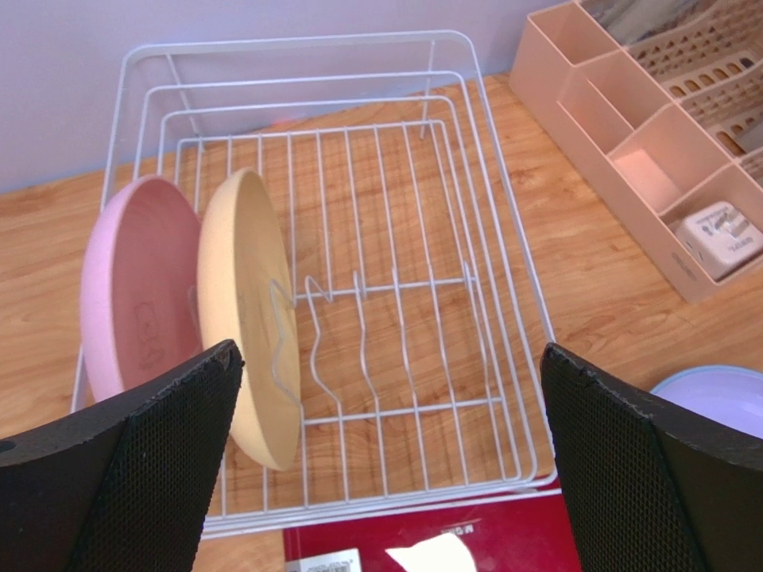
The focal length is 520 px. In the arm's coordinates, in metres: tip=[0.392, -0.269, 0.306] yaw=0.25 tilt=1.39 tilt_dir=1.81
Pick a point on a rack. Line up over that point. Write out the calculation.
Rack: at (425, 435)
Where the gripper would land: (376, 496)
Error right in the image ≈ 0.039 m
Error up in the image ≈ 0.048 m
Image right, in the arm's axes = (cos(yaw), sin(yaw)) = (cos(0.25), sin(0.25)) = (0.969, 0.247)
Image up, in the arm's axes = (-sin(yaw), cos(yaw)) = (-0.247, 0.969)
Move = error right × image right + error up × image up = 0.039 × (0.969, 0.247) + 0.048 × (-0.247, 0.969) = (0.026, 0.056) m
Target = tip + move = (0.392, -0.269) + (0.026, 0.056) = (0.418, -0.213) m
Length of the move = √(0.026² + 0.056²) = 0.062 m
Lined up to begin with (within 0.02 m)? 0.062 ≥ 0.02, so no
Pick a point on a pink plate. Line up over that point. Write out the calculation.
Pink plate: at (139, 272)
Where the gripper would land: (376, 496)
Error right in the image ≈ -0.157 m
Error up in the image ≈ 0.116 m
Image right, in the arm's axes = (cos(yaw), sin(yaw)) = (cos(0.25), sin(0.25)) = (0.969, 0.247)
Image up, in the arm's axes = (-sin(yaw), cos(yaw)) = (-0.247, 0.969)
Move = error right × image right + error up × image up = -0.157 × (0.969, 0.247) + 0.116 × (-0.247, 0.969) = (-0.181, 0.074) m
Target = tip + move = (0.392, -0.269) + (-0.181, 0.074) = (0.211, -0.195) m
Length of the move = √((-0.181)² + 0.074²) = 0.196 m
Lined up to begin with (within 0.02 m)? 0.196 ≥ 0.02, so no
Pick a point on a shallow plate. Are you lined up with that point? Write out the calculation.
Shallow plate: at (736, 396)
Where the gripper would land: (376, 496)
Error right in the image ≈ 0.307 m
Error up in the image ≈ 0.083 m
Image right, in the arm's axes = (cos(yaw), sin(yaw)) = (cos(0.25), sin(0.25)) = (0.969, 0.247)
Image up, in the arm's axes = (-sin(yaw), cos(yaw)) = (-0.247, 0.969)
Move = error right × image right + error up × image up = 0.307 × (0.969, 0.247) + 0.083 × (-0.247, 0.969) = (0.277, 0.156) m
Target = tip + move = (0.392, -0.269) + (0.277, 0.156) = (0.669, -0.113) m
Length of the move = √(0.277² + 0.156²) = 0.318 m
Lined up (within 0.02 m)? 0.318 ≥ 0.02, so no
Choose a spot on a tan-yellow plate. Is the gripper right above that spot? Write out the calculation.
Tan-yellow plate: at (230, 304)
Where the gripper would land: (376, 496)
Error right in the image ≈ -0.075 m
Error up in the image ≈ 0.061 m
Image right, in the arm's axes = (cos(yaw), sin(yaw)) = (cos(0.25), sin(0.25)) = (0.969, 0.247)
Image up, in the arm's axes = (-sin(yaw), cos(yaw)) = (-0.247, 0.969)
Move = error right × image right + error up × image up = -0.075 × (0.969, 0.247) + 0.061 × (-0.247, 0.969) = (-0.088, 0.041) m
Target = tip + move = (0.392, -0.269) + (-0.088, 0.041) = (0.304, -0.228) m
Length of the move = √((-0.088)² + 0.041²) = 0.097 m
Lined up (within 0.02 m)? 0.097 ≥ 0.02, so no
